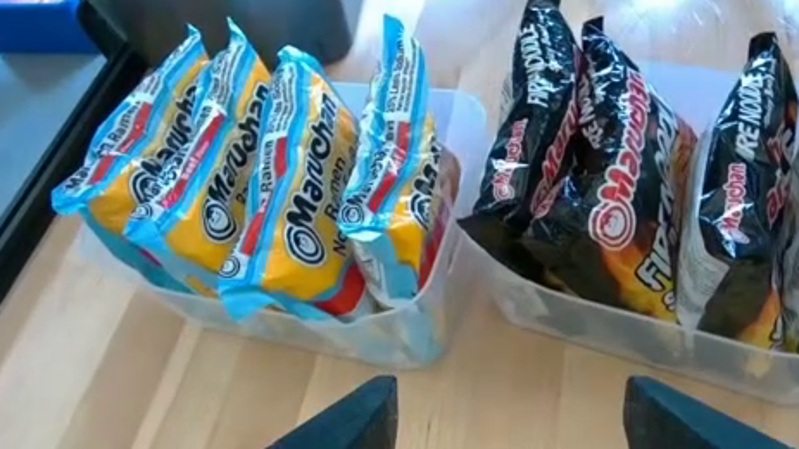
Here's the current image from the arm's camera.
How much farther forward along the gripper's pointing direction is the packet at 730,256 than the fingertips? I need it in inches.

3.7 in from the fingertips.

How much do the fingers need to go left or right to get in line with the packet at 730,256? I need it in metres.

Should be 0.086 m right.

